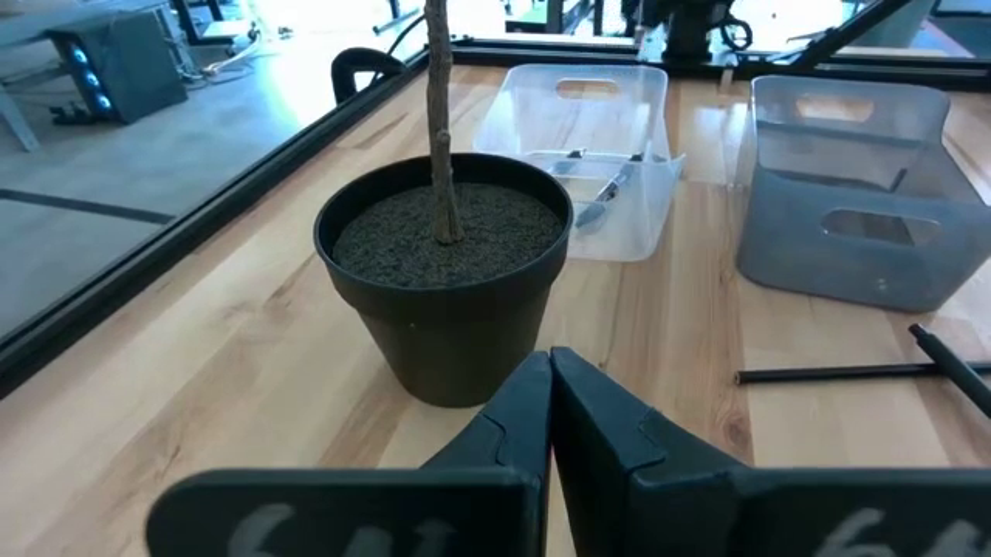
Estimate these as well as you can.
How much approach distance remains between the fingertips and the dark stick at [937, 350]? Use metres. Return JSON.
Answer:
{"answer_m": 0.154}
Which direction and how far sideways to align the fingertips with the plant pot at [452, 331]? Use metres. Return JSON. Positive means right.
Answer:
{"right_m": -0.031}
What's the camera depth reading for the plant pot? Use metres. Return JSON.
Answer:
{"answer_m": 0.216}
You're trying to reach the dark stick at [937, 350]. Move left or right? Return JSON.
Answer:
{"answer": "right"}
